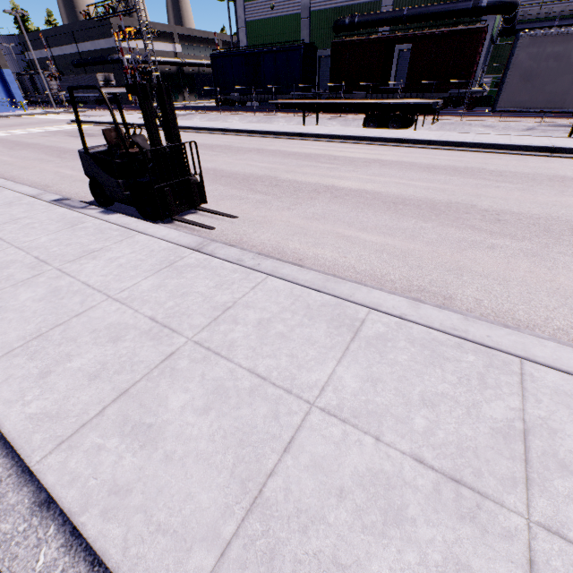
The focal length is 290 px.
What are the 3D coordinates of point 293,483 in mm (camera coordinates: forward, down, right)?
(1634, 1121, 38)

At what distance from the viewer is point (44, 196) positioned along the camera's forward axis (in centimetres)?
621

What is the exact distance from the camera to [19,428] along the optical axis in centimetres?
193

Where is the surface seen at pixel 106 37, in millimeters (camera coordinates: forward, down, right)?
(43000, -37423, -27077)

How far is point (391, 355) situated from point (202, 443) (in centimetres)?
158

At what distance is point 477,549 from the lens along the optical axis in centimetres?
138

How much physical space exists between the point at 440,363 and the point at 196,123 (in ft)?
72.9

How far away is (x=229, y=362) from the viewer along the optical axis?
2367 millimetres

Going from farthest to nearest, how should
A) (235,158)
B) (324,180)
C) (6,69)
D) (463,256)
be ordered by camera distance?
1. (6,69)
2. (235,158)
3. (324,180)
4. (463,256)

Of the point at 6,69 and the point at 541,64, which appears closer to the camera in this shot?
the point at 541,64

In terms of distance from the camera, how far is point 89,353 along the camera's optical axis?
2480 millimetres

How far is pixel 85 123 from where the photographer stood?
23.4m

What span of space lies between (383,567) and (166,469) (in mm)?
1242

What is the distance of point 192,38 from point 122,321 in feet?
226

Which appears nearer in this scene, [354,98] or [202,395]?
[202,395]

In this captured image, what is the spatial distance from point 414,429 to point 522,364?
1.16 m

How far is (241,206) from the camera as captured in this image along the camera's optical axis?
630 centimetres

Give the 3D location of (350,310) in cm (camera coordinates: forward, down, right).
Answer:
(288, 24, 64)

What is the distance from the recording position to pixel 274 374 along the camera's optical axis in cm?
225

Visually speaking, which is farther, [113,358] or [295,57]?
[295,57]

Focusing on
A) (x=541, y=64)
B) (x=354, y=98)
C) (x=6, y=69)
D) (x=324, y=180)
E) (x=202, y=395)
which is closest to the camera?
(x=202, y=395)

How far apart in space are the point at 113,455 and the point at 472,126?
73.6ft

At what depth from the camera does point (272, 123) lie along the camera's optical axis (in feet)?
74.4
